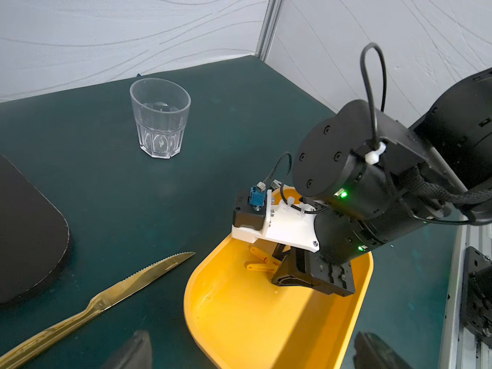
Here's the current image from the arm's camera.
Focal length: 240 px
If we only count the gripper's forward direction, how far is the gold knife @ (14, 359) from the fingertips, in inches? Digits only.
2.7
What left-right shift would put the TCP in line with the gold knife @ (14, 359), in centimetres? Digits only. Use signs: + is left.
20.9
